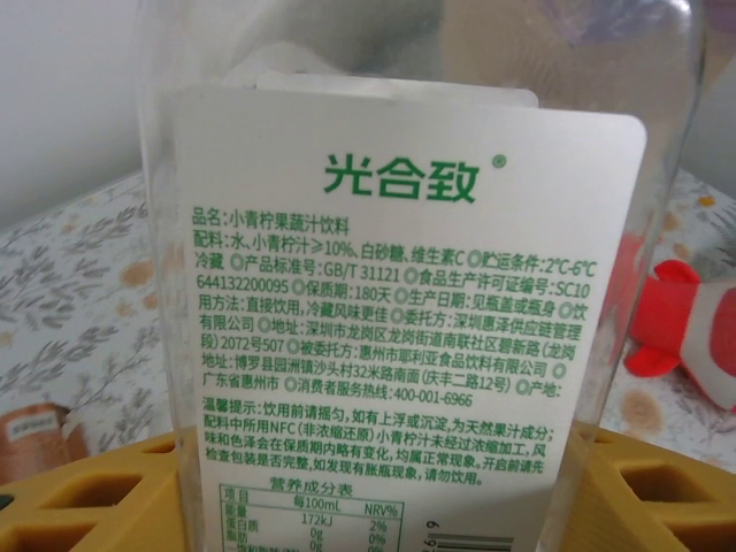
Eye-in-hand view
1. The point at column 659, row 478 to the point at column 372, row 69, how far? Use inches. Round it.
~3 in
2. Less than 1 in from the camera: is that where the point at column 400, row 508 is? (yes/no)
no
3. Let me know the depth of the point at column 659, row 478. Use inches. Round it.
~3 in
4. In this photo, does the point at column 576, row 283 lie less than 1 in from the point the shot was taken from? (yes/no)
no
5. Check: the point at column 560, row 518 nearer than 7 in to camera? (yes/no)
yes
6. What is the distance between the camera and the point at column 372, row 69? Use inches. Round it.
~2 in
7. Let me know the depth of the point at column 604, row 326. Use inches. Round it.
~2 in
